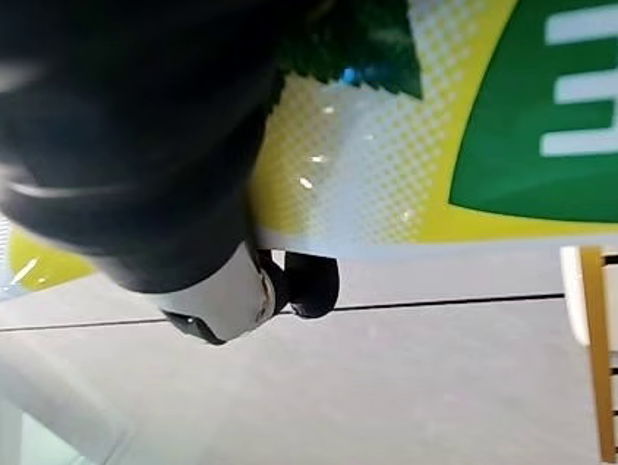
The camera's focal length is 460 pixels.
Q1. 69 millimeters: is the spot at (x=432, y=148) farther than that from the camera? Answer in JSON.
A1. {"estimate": true}

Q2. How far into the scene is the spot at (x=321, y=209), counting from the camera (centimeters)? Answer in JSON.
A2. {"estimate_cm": 11.2}

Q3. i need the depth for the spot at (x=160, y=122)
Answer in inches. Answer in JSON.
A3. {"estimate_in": 2.7}

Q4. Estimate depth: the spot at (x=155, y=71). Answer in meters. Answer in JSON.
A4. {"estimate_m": 0.065}

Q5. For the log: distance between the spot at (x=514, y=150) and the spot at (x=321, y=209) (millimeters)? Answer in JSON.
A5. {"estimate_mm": 45}

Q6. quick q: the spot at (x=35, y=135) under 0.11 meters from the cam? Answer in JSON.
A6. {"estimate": true}

